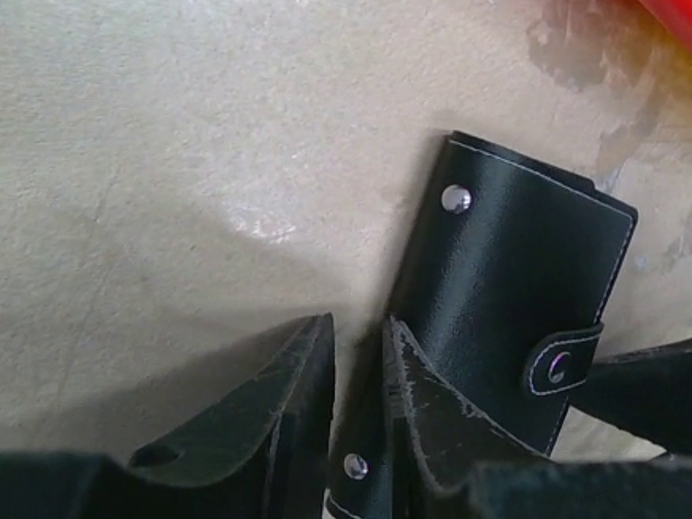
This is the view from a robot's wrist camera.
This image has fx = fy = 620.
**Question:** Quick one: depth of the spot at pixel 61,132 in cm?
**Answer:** ~10.8 cm

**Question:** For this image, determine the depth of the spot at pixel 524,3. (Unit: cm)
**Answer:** ~15.5 cm

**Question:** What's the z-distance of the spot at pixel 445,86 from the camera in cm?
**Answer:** ~15.0 cm

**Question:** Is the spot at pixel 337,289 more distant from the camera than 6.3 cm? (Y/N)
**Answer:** Y

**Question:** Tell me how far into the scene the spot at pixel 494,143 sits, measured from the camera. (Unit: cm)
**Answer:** ~15.0 cm

